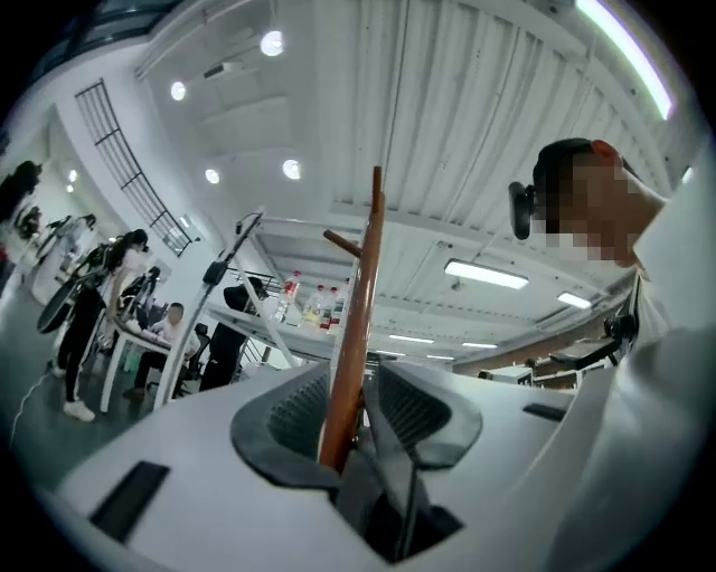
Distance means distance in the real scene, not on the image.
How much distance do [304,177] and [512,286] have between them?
300.7cm

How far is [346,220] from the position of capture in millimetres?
1689

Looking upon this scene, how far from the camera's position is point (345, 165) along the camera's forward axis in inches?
52.94

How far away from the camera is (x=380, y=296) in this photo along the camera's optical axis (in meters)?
3.377

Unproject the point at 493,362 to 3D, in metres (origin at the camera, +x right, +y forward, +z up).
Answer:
(4.607, 4.486, -2.650)

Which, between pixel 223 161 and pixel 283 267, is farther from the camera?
pixel 223 161

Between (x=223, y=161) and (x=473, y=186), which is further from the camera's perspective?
(x=223, y=161)

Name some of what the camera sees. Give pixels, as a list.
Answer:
- distant pole (356, 314)

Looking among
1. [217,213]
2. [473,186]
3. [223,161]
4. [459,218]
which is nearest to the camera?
[473,186]

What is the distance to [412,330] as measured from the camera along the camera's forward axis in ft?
14.870

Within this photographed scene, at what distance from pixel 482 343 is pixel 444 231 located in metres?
4.772

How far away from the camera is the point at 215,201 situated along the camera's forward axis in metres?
3.125

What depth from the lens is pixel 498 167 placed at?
1.025 meters

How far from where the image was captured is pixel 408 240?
201.5cm

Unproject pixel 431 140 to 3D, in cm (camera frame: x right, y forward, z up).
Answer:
(58.3, 102.9, 114.5)

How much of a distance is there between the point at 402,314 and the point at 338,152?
336.4 cm

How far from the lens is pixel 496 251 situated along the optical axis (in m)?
1.643

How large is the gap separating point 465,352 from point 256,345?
6836mm
